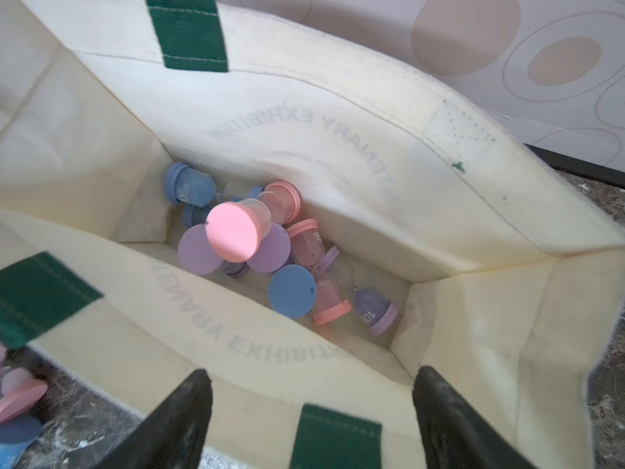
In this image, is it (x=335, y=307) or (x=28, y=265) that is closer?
(x=28, y=265)

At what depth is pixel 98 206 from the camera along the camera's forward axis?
0.728ft

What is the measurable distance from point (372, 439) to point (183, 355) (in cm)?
10.4

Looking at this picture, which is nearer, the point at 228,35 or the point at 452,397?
the point at 452,397

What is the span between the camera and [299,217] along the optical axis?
1.010 ft

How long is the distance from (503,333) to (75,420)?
1.437ft

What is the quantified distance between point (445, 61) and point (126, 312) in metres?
0.395

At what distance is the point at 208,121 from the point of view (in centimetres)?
20.4

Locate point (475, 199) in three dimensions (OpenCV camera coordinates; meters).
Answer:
(0.091, -0.018, 0.147)

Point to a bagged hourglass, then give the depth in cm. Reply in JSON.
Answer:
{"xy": [233, 231], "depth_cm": 19.2}

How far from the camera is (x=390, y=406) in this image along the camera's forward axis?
14.2cm

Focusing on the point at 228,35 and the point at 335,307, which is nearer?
the point at 228,35

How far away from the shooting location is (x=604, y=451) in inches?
11.80

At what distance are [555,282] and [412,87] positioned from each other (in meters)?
0.114

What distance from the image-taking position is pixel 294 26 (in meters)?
0.141

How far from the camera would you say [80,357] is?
12.2cm

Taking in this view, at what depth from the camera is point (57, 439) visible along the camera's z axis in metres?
0.302

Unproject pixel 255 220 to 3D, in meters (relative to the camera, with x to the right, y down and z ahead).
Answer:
(-0.041, -0.010, 0.190)
